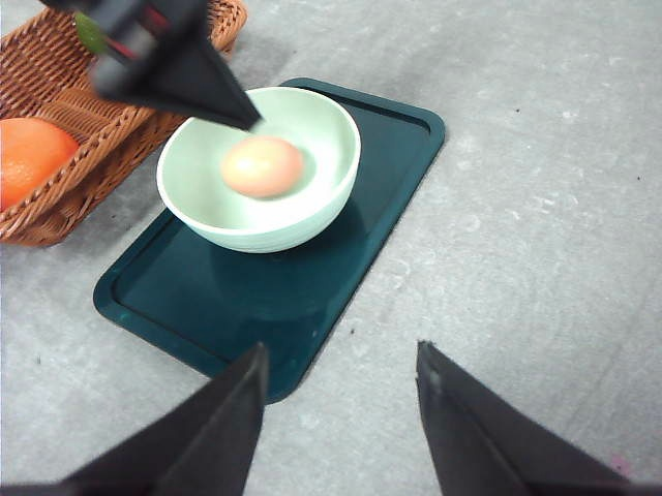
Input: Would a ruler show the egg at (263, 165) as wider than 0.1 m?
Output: no
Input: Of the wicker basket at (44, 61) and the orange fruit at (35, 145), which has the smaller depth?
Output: the orange fruit
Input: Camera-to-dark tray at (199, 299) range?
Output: 0.316 m
